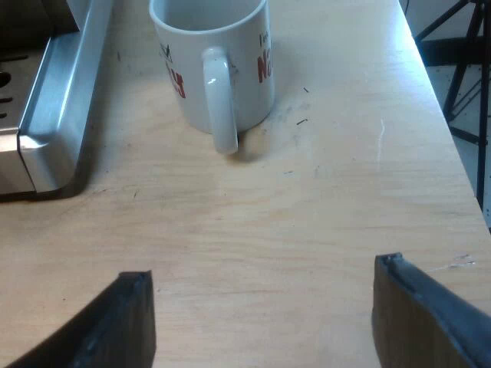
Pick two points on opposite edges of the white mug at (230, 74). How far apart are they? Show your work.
Actual span ≈ 7.4 cm
Opposite edges: (171, 78), (271, 72)
Span in the image = √((271 − 171)² + (78 − 72)²) = 100 px
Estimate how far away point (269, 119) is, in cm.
37.5
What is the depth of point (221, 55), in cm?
30.1
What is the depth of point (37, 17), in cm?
36.9
